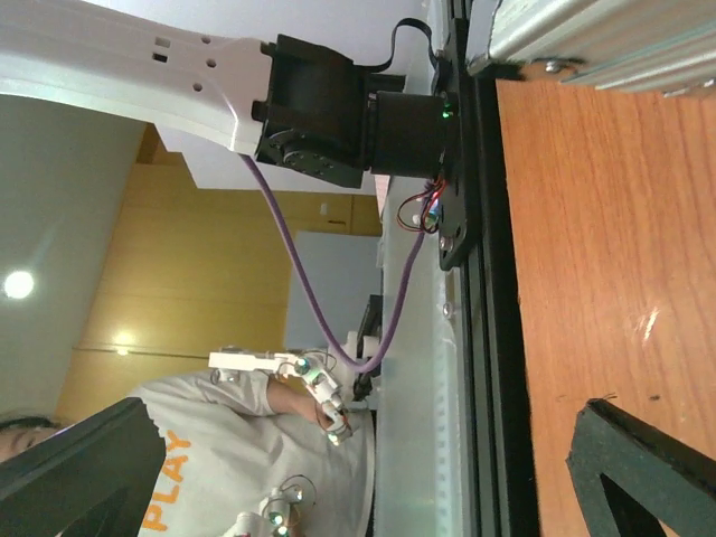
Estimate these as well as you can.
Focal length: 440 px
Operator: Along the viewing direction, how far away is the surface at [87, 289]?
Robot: 115.1 inches
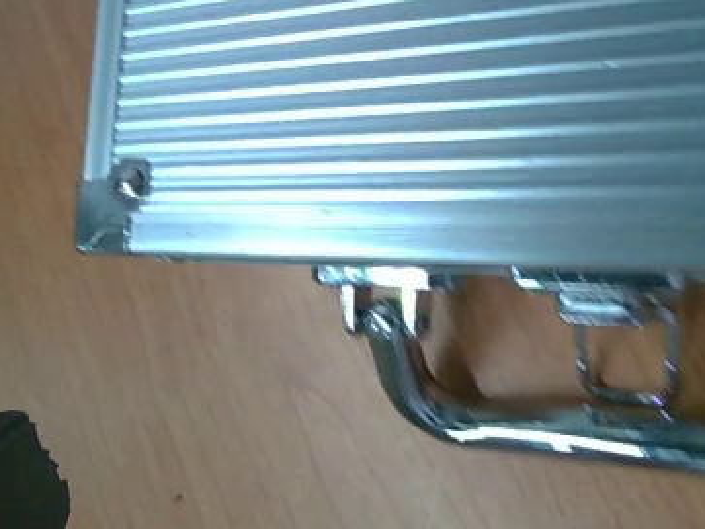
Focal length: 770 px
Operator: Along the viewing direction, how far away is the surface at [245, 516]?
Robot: 8.5 inches
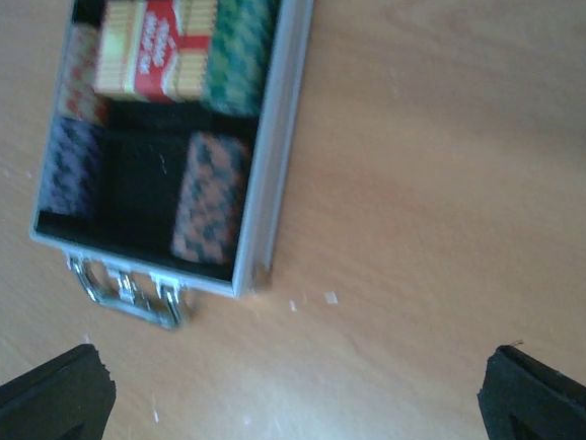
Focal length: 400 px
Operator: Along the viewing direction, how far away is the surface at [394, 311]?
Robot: 8.2 inches
